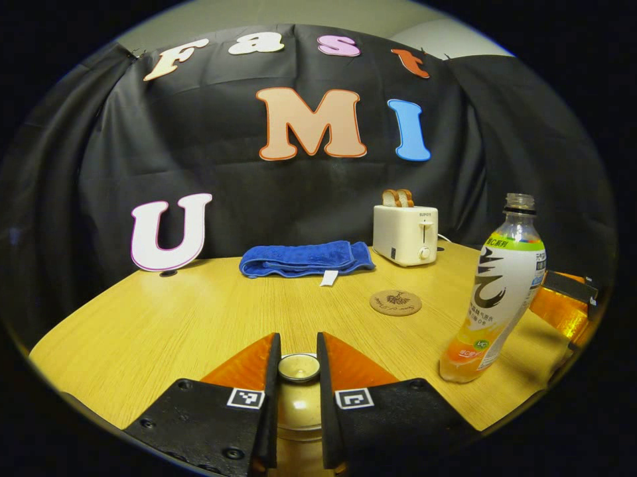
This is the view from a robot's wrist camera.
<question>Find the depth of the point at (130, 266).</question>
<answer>around 517 mm</answer>
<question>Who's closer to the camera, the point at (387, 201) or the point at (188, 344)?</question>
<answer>the point at (188, 344)</answer>
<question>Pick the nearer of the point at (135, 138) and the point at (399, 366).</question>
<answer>the point at (399, 366)</answer>
